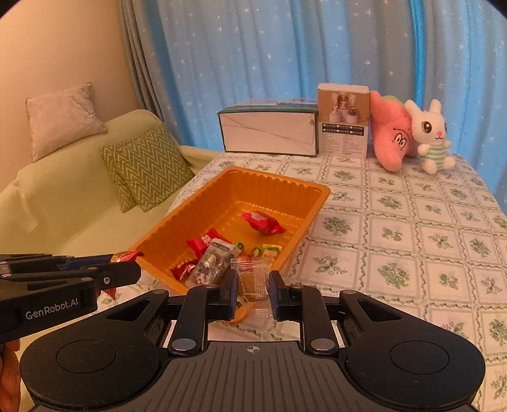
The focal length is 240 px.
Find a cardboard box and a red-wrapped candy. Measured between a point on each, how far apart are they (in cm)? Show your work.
Cardboard box: at (344, 105), depth ≈ 49.9 cm
Red-wrapped candy: at (266, 225), depth ≈ 36.1 cm
Difference in the image plane ≈ 35.1 cm
Depth difference = 49.9 − 36.1 = 13.8 cm
Total distance = √(difference in the image plane² + depth difference²) = √(35.1² + 13.8²) = 37.7 cm
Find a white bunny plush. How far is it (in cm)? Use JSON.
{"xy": [428, 125], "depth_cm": 41.9}
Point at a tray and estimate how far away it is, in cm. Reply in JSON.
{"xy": [238, 190], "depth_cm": 47.2}
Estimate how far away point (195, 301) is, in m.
0.081
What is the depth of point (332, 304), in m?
0.085
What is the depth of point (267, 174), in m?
0.431
